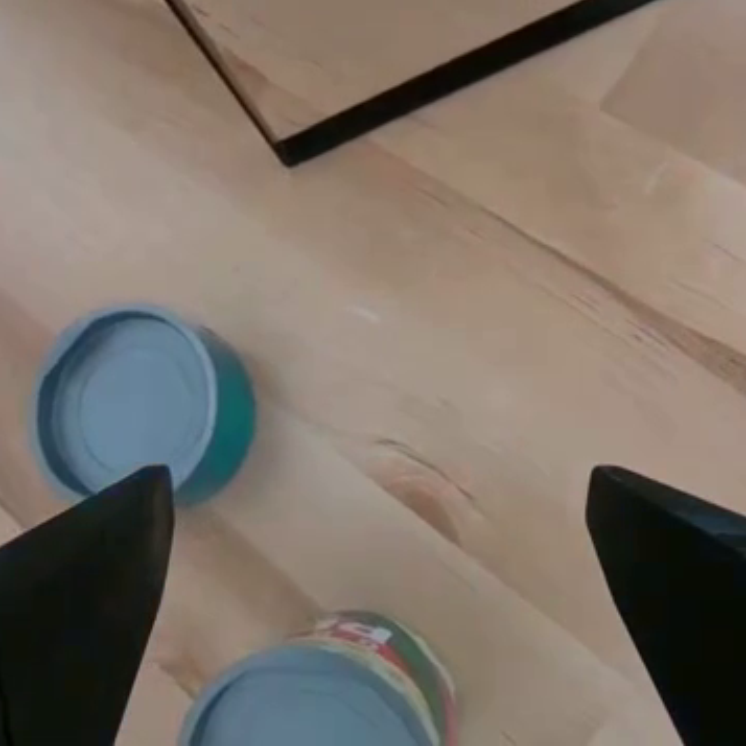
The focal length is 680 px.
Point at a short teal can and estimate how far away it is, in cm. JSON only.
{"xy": [145, 389], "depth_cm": 21.1}
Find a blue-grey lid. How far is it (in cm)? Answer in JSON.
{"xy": [297, 694], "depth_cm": 15.9}
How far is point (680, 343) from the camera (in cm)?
19.9
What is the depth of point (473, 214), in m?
0.222
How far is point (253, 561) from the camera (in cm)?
22.1
